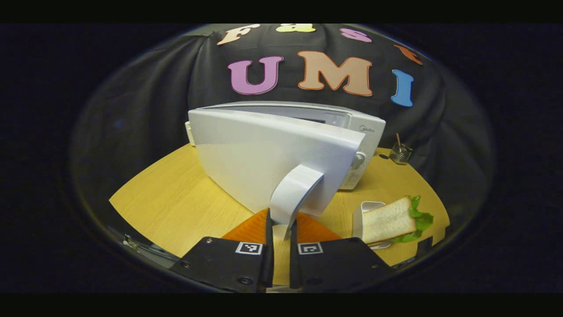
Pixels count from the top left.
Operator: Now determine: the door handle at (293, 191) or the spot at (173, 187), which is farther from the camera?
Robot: The spot at (173, 187) is the more distant one.
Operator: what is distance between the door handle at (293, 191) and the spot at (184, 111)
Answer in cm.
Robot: I'd say 92.1 centimetres.
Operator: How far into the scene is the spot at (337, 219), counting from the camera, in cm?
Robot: Roughly 27.1 centimetres from the viewpoint.
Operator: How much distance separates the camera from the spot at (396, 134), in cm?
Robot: Estimated at 55.0 centimetres.
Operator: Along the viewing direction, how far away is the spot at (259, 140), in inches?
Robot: I'd say 5.2 inches.
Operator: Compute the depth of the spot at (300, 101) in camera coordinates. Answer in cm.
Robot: 60.1 centimetres from the camera.
